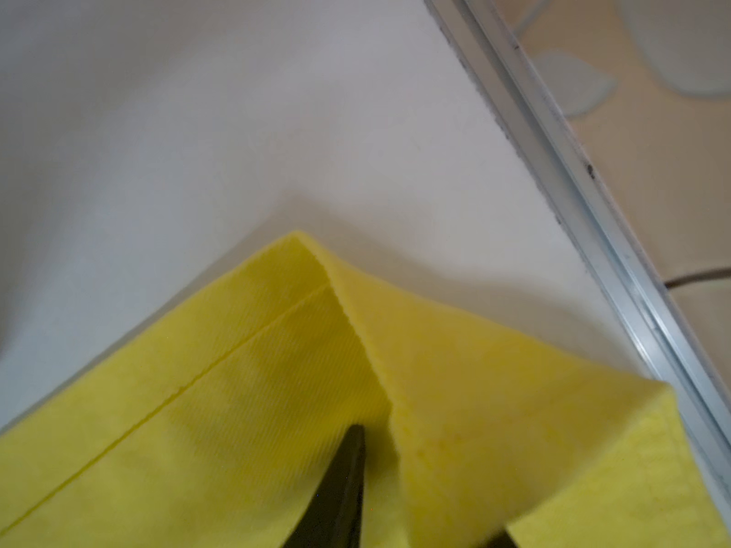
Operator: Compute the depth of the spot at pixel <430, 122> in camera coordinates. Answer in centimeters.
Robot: 11.3 cm.
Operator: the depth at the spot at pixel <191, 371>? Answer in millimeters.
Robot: 96 mm.
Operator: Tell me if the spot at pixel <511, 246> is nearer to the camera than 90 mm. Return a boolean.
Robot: False
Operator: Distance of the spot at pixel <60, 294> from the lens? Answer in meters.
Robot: 0.100 m.
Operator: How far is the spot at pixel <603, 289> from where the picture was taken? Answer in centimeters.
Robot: 11.3 cm.
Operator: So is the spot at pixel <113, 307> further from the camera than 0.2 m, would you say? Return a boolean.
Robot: False
